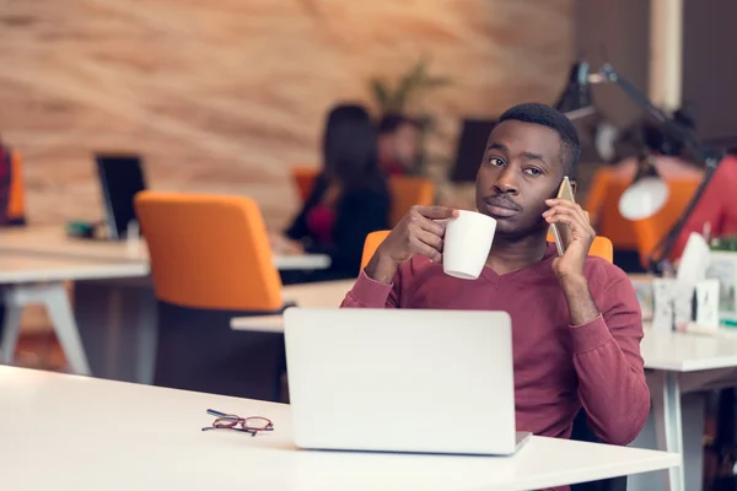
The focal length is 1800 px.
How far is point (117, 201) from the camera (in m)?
7.370
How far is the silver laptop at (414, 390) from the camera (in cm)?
222.1
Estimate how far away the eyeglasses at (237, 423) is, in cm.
253.9
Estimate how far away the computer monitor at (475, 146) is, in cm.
978.7
